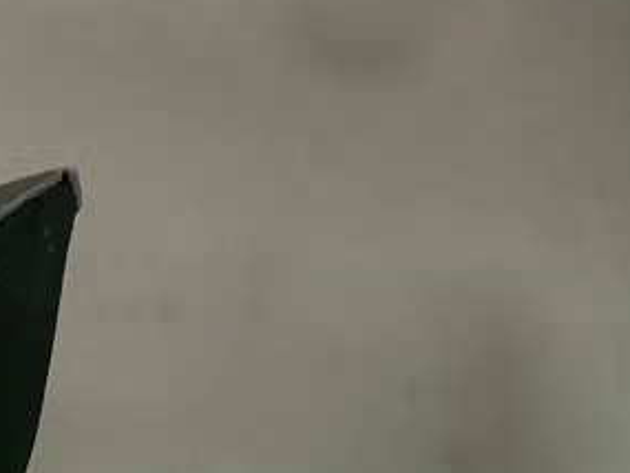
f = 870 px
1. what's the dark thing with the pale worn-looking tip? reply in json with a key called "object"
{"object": "probably part of a gripper finger or jaw"}
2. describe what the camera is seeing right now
the view is mostly a plain, blurry grey-beige surface with a few faint darker smudges. a dark shape with a paler top edge pokes in from the left side. nothing else stands out.
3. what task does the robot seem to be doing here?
it's not clear, since no object is being held or worked on in view.
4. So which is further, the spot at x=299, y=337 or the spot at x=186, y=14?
the spot at x=186, y=14
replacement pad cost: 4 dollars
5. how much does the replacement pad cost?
the replacement pad costs 4 dollars.
